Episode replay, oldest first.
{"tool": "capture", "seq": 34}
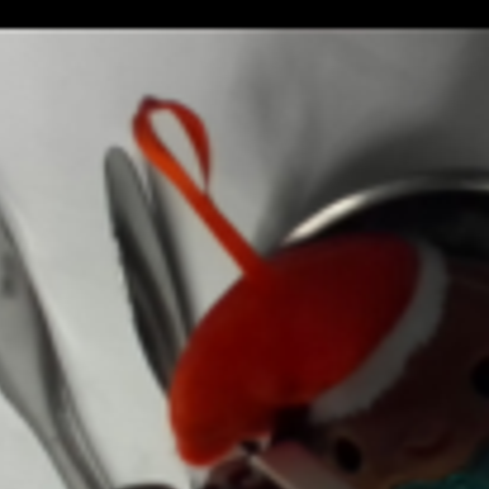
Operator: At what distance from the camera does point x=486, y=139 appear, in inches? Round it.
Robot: That's 7 inches.
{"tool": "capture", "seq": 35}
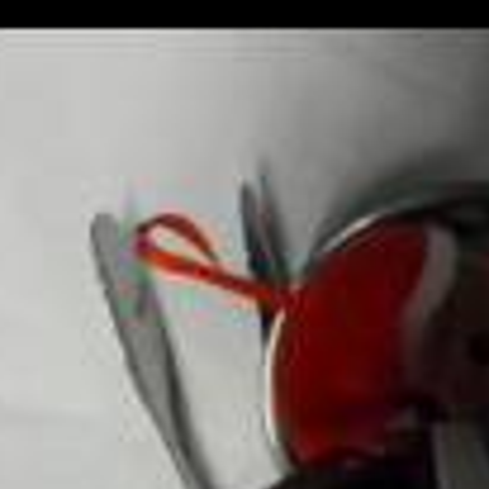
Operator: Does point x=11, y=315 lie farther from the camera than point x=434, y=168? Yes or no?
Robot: Yes.
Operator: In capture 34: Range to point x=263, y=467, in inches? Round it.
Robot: About 4 inches from the camera.
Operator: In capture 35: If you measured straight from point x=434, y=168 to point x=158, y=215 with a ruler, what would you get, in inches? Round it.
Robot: That's roughly 4 inches.
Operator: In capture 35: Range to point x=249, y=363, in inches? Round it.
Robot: The depth is 9 inches.
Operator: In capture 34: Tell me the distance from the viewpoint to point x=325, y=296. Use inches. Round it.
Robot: Somewhere near 5 inches.
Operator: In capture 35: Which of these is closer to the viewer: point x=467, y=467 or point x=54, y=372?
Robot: I'd say point x=467, y=467.
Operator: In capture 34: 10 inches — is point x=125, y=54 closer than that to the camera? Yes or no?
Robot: Yes.
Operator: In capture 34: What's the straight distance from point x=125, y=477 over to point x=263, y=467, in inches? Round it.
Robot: Roughly 5 inches in a straight line.
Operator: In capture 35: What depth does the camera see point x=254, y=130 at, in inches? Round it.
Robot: The camera is 9 inches from point x=254, y=130.
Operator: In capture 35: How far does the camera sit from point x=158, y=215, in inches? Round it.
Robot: Roughly 9 inches.
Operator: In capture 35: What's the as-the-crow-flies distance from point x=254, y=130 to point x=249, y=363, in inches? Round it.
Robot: Roughly 3 inches in a straight line.
